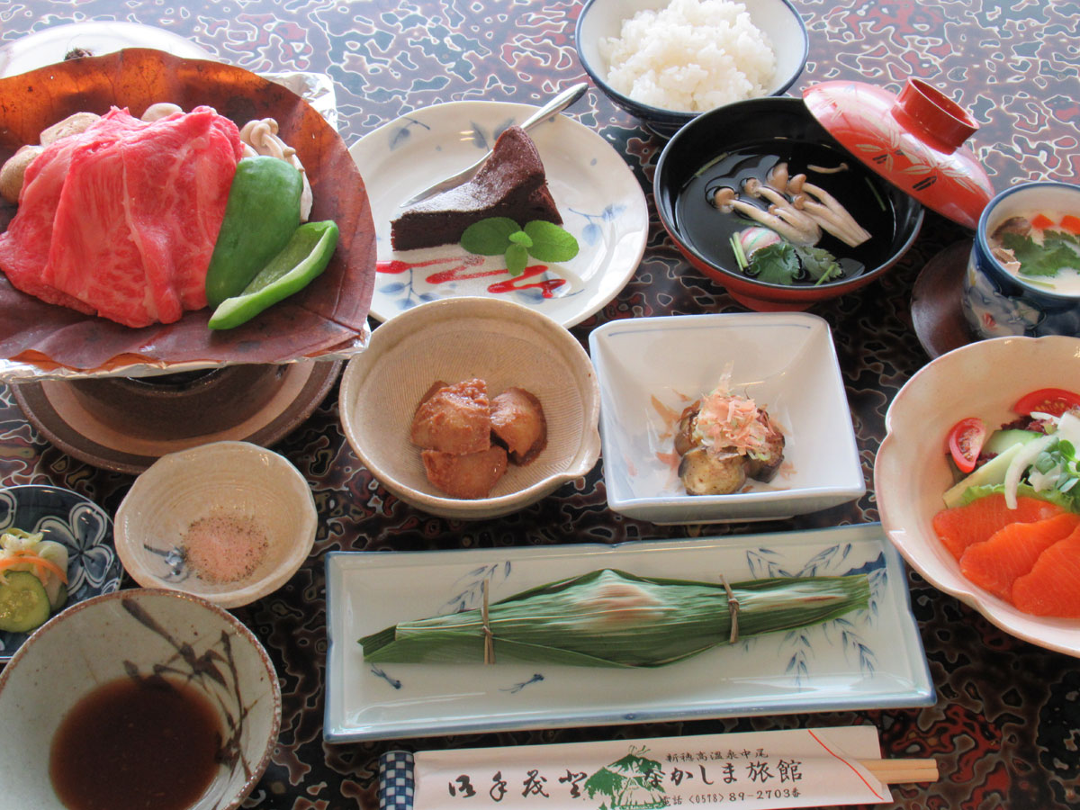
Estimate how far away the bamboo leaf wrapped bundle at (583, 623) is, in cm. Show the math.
Endpoints: (360, 642), (870, 592)
True size ≈ 20.4 cm
Apparent size = √((870 - 360)² + (642 - 592)²) = 512 px
Focal length ≈ 1120 px
Distance = focal length × true size / apparent size = 1120 × 20.4 / 512 = 44.6 cm
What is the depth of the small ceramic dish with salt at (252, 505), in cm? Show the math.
Endpoints: (114, 524), (317, 524)
True size ≈ 8.4 cm
Apparent size = 317 - 114 = 203 px
Distance = focal length × true size / apparent size = 1120 × 8.4 / 203 = 46.3 cm
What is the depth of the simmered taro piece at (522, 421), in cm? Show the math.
Endpoints: (517, 387), (518, 465)
True size ≈ 3.4 cm
Apparent size = √((518 - 517)² + (465 - 387)²) = 78 px
Distance = focal length × true size / apparent size = 1120 × 3.4 / 78 = 48.8 cm
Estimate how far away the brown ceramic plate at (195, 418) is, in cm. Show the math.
Endpoints: (16, 404), (337, 379)
True size ≈ 14.1 cm
Apparent size = √((337 - 16)² + (404 - 379)²) = 322 px
Distance = focal length × true size / apparent size = 1120 × 14.1 / 322 = 49.0 cm
